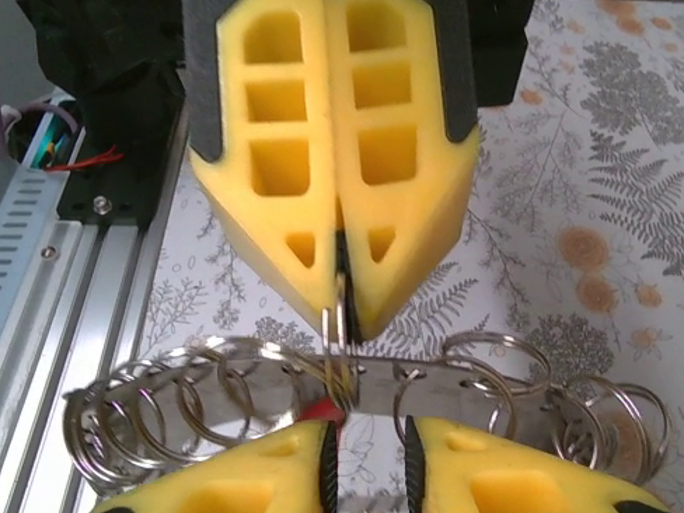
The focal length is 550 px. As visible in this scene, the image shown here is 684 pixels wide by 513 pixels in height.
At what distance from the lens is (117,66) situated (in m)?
0.370

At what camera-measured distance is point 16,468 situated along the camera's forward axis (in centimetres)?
32.7

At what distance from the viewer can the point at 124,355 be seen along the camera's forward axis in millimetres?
366

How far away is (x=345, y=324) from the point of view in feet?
0.305

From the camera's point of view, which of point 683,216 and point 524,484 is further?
point 683,216

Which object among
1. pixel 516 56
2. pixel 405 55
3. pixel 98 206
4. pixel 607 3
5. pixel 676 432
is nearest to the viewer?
pixel 405 55

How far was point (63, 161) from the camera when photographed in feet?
1.514

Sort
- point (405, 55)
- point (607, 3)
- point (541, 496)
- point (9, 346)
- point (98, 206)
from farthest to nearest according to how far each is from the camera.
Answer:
point (607, 3), point (98, 206), point (9, 346), point (405, 55), point (541, 496)

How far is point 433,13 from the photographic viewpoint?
0.098 m

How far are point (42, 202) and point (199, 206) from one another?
0.400 feet

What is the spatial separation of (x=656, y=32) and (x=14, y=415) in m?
0.689

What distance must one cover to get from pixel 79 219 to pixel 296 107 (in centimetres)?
37.0

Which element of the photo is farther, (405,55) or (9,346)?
(9,346)

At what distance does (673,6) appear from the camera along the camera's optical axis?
61.0 cm

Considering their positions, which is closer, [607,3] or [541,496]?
[541,496]

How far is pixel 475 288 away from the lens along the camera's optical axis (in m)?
0.395

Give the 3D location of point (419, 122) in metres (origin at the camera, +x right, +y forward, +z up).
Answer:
(0.014, 0.094, 0.023)

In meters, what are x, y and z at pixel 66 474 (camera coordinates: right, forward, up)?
(-0.159, 0.325, -0.126)

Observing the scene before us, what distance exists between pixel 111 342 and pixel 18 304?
74 mm

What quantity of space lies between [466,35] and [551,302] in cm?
32.8

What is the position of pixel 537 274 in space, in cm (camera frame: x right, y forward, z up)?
(14.6, 40.3, -1.3)

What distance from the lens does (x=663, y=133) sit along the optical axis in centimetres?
48.9

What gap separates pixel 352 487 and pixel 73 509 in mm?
157
